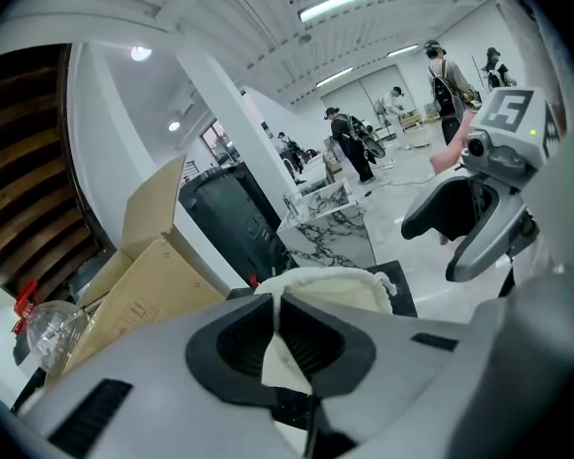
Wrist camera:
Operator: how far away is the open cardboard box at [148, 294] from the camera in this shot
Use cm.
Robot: Depth: 24.1 cm.
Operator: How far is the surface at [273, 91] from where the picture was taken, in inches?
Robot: The camera is 110.9 in from the surface at [273, 91].
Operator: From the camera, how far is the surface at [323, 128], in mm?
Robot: It's roughly 4368 mm from the lens.
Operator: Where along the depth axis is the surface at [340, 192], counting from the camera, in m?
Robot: About 1.026 m.
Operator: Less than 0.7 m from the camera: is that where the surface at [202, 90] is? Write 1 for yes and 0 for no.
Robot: 0
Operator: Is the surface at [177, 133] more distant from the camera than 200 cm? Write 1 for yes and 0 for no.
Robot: 1
